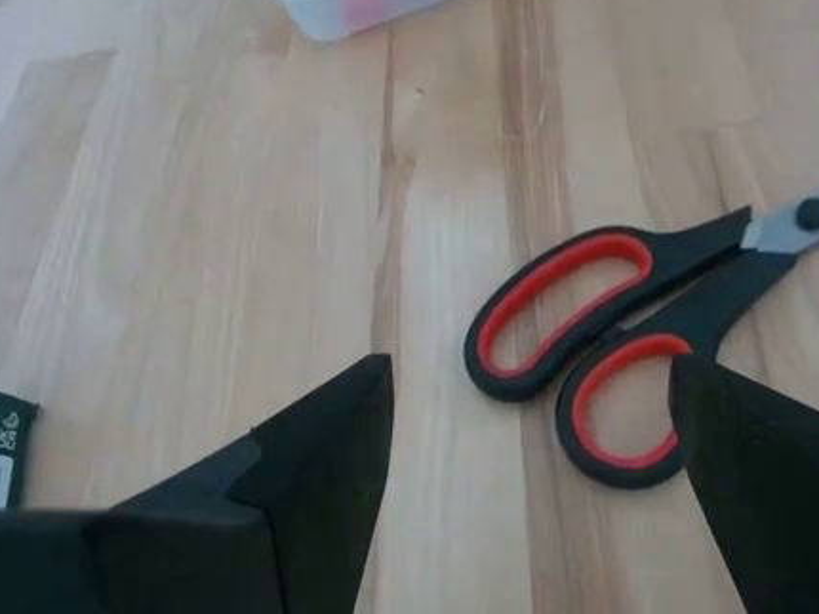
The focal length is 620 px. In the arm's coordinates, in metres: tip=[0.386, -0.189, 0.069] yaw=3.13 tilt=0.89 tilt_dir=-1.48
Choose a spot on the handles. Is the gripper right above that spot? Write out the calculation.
Handles: at (579, 317)
Where the gripper would land: (549, 477)
Error right in the picture ≈ 0.012 m
Error up in the picture ≈ 0.043 m
Picture right, in the arm's axes = (cos(yaw), sin(yaw)) = (cos(3.13), sin(3.13)) = (-1.000, 0.012)
Picture up, in the arm's axes = (-sin(yaw), cos(yaw)) = (-0.012, -1.000)
Move = error right * picture right + error up * picture up = 0.012 * (-1.000, 0.012) + 0.043 * (-0.012, -1.000) = (-0.013, -0.043) m
New position = tip + move = (0.386, -0.189) + (-0.013, -0.043) = (0.373, -0.232) m
Length of the move = sqrt((-0.013)^2 + (-0.043)^2) = 0.045 m
Lined up (within 0.02 m)? 0.045 >= 0.02, so no
